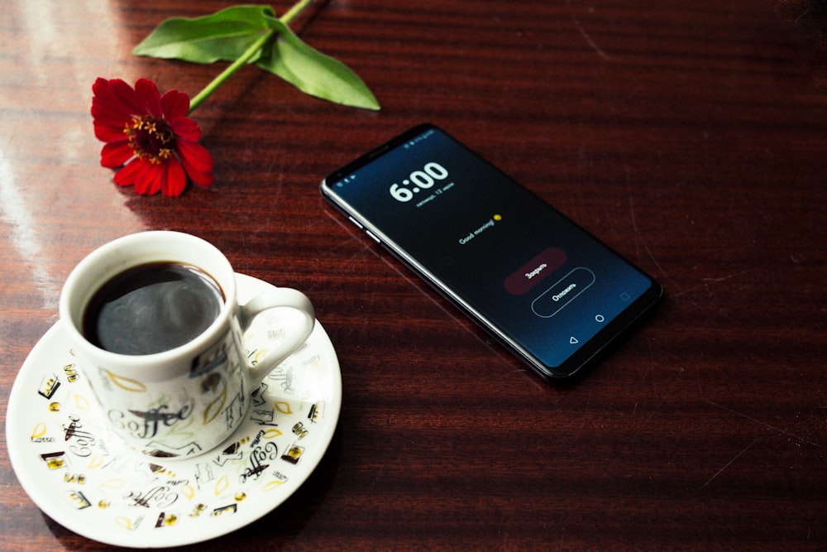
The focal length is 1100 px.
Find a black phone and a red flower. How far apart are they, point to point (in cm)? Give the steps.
Black phone: pixel (494, 250), depth ≈ 49.1 cm
Red flower: pixel (149, 136), depth ≈ 49.9 cm
Difference across the image ≈ 16.4 cm
Depth difference = 49.9 − 49.1 = 0.8 cm
Straight-line distance = √(difference across the image² + depth difference²) = √(16.4² + 0.8²) = 16.4 cm
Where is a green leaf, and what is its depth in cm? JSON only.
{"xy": [208, 36], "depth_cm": 57.1}
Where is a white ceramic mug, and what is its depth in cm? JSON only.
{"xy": [188, 370], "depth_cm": 38.2}
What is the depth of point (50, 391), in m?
0.421
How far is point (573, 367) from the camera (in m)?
0.451
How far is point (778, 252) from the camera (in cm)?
51.5
